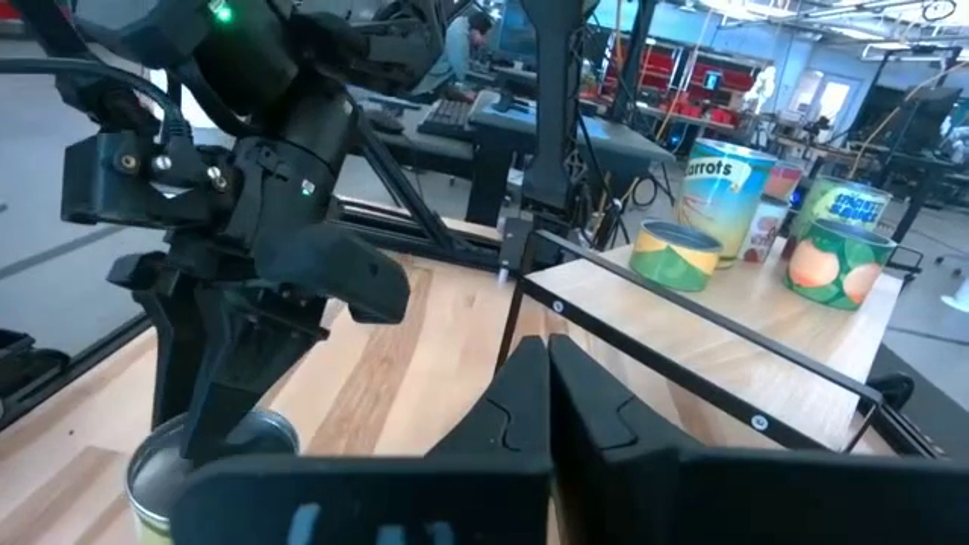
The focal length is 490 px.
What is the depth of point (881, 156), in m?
3.888
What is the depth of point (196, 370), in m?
0.250
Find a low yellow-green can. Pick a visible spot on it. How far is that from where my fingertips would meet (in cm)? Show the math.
Where the fingertips would meet: pixel (536, 361), depth ≈ 10.9 cm
Low yellow-green can: pixel (674, 258), depth ≈ 36.3 cm
Forward = object depth - fingertip depth = 36.3 - 10.9 = 25.4 cm
Right of the fingertips ≈ 12.6 cm
Down from the fingertips ≈ -3.3 cm
Distance = √(forward² + right² + down²) = √(25.4² + 12.6² + (-3.3)²) = 28.5 cm
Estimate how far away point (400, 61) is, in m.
0.282
